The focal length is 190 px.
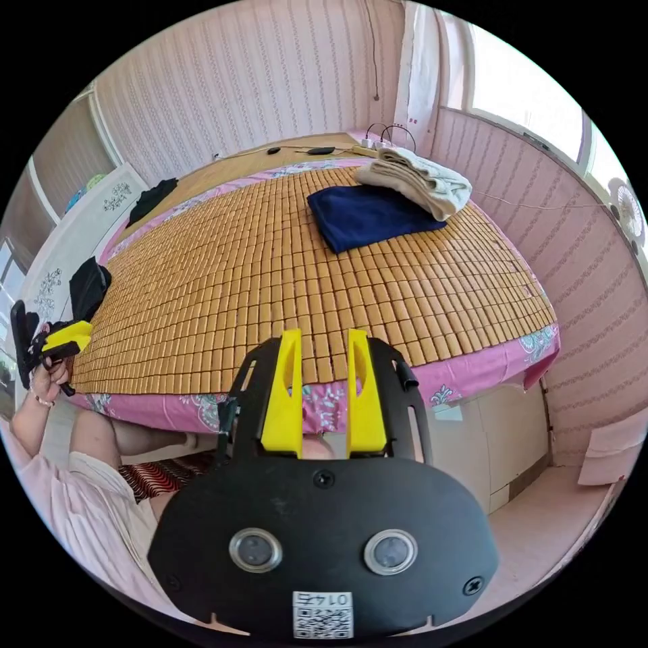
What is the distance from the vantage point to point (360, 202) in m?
0.374

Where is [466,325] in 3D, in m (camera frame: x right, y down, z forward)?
(0.236, -0.008, 0.266)

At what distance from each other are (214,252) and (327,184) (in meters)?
0.412

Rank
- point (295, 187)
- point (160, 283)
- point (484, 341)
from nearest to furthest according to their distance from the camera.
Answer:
point (484, 341) < point (160, 283) < point (295, 187)

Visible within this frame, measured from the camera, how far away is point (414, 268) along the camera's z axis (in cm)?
32.5

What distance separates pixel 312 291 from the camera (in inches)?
12.80

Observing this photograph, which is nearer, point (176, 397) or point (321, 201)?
point (176, 397)

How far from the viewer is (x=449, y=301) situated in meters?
0.289

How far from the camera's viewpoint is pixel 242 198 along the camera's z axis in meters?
0.548

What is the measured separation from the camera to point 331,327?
0.291 metres

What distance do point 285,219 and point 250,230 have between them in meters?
0.099

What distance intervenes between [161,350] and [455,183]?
756 millimetres

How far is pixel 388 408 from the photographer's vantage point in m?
0.070

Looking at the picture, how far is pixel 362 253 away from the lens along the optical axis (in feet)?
1.156

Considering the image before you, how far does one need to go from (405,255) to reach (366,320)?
6.85 inches

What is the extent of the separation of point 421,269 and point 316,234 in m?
0.236

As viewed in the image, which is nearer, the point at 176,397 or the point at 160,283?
the point at 176,397

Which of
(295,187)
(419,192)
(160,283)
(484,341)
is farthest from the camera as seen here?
(295,187)

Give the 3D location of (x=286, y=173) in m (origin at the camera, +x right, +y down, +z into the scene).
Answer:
(-0.163, -0.651, 0.616)

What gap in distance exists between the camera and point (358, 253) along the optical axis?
353mm

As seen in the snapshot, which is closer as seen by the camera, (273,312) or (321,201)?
(273,312)

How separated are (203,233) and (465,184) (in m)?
0.747

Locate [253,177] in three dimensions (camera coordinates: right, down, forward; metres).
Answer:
(-0.322, -0.676, 0.643)
